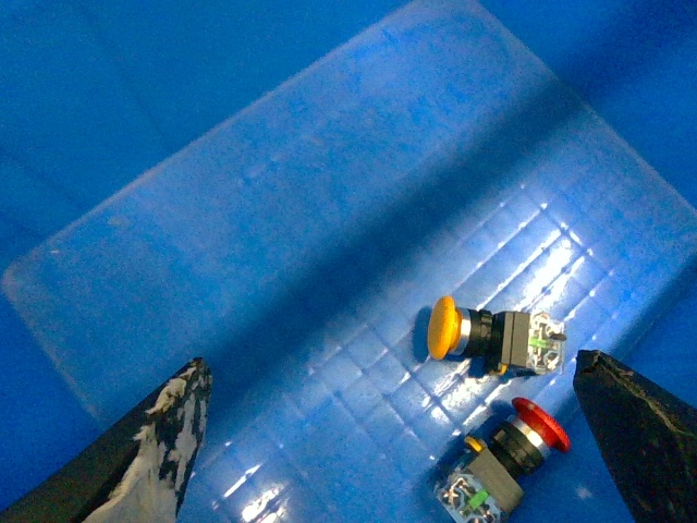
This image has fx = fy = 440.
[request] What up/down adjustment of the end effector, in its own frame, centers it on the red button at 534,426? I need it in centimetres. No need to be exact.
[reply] The TCP, moving up or down in gripper coordinates to center on the red button at 534,426, needs to go 12 centimetres down.
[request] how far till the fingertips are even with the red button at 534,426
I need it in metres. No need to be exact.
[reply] About 0.09 metres, forward only.
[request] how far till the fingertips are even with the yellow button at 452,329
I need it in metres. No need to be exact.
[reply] About 0.12 metres, forward only.
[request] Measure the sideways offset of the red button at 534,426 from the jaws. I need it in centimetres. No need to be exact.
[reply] Estimate: 9 centimetres to the right.
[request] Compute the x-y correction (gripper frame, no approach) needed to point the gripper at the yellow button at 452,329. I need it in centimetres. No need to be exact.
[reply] Move the gripper 5 centimetres to the right and 8 centimetres down.
